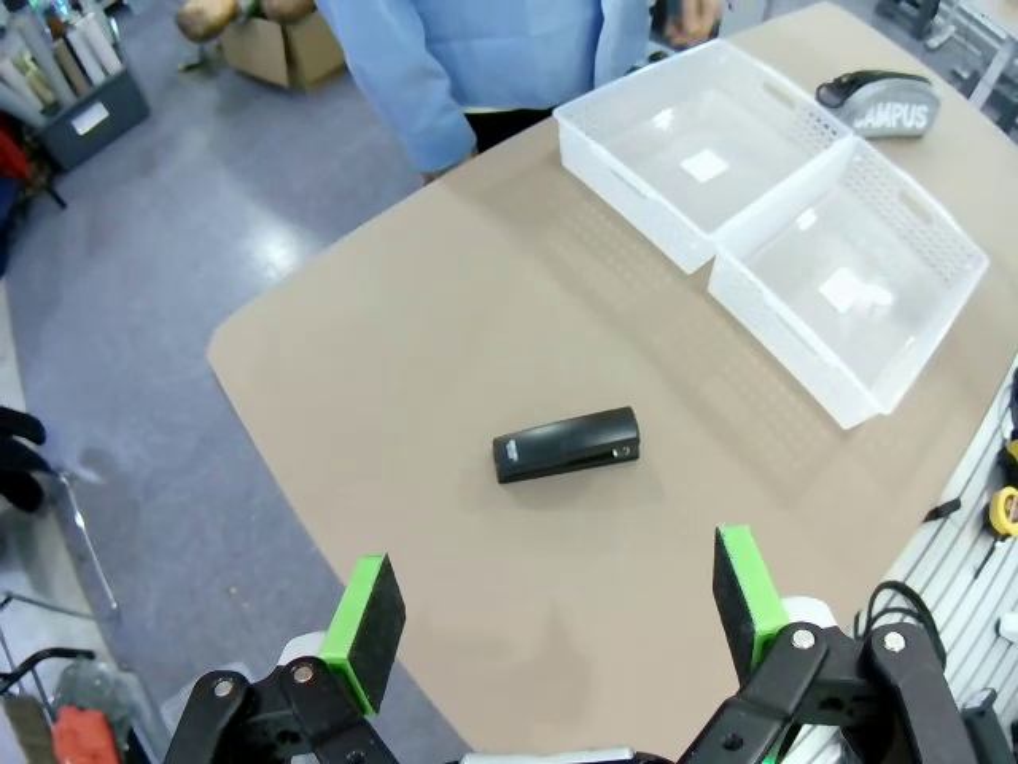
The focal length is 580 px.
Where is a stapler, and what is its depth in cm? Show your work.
Position in the image: (568, 443)
Edge pixels: (493, 460), (638, 431)
Apparent size = sqrt((638 - 493)^2 + (460 - 431)^2) = 148 px
True size ≈ 11.4 cm
Distance = focal length * true size / apparent size = 580 * 11.4 / 148 = 44.7 cm
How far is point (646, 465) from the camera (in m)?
0.476
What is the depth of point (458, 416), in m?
0.496
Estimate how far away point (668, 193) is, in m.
0.590
